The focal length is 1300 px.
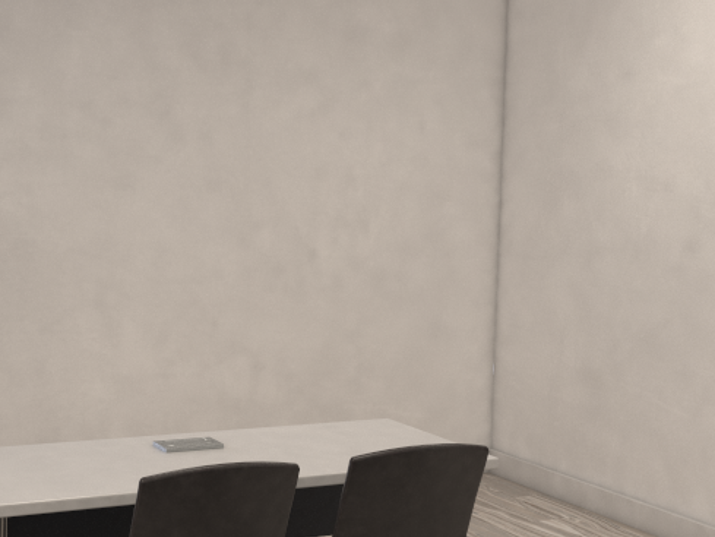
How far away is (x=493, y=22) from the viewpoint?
6.64 m

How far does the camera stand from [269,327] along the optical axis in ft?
20.2

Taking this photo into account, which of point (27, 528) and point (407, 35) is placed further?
point (407, 35)

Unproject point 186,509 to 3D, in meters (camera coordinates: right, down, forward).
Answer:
(-0.36, 0.51, 2.74)

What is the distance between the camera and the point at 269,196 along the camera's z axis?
608 cm

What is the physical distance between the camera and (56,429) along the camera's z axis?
5.65 metres

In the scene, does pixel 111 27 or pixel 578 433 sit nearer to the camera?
pixel 111 27

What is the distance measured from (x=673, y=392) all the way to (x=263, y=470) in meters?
3.32

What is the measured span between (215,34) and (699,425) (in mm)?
2718

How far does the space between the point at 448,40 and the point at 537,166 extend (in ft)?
2.53

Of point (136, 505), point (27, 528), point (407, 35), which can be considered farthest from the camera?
point (407, 35)

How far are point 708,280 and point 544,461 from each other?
55.8 inches

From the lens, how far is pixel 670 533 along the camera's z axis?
18.8 ft

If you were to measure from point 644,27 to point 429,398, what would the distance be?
83.3 inches

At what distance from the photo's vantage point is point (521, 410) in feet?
21.8

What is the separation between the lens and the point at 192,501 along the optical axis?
8.97ft

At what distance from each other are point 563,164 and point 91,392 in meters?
2.49

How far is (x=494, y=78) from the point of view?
21.9 feet

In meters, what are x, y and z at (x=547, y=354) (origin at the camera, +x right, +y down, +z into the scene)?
(0.93, 0.42, 6.45)

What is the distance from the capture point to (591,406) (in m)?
6.18

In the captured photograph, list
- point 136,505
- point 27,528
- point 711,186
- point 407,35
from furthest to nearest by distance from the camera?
point 407,35 > point 711,186 > point 27,528 > point 136,505

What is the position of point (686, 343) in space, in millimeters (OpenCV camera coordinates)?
(1395, 314, 5650)

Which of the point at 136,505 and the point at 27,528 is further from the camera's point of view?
the point at 27,528
